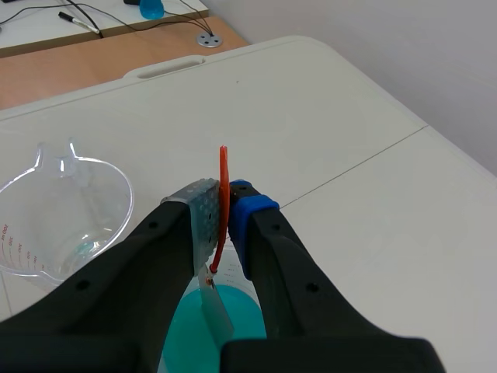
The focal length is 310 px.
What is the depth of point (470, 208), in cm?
35.8
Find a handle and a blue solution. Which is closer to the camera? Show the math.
Handle: at (149, 71), depth: about 43.5 cm
Blue solution: at (190, 351), depth: about 21.8 cm
Depths: 21.8 < 43.5
Answer: blue solution
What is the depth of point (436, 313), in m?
0.28
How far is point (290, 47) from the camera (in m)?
0.50
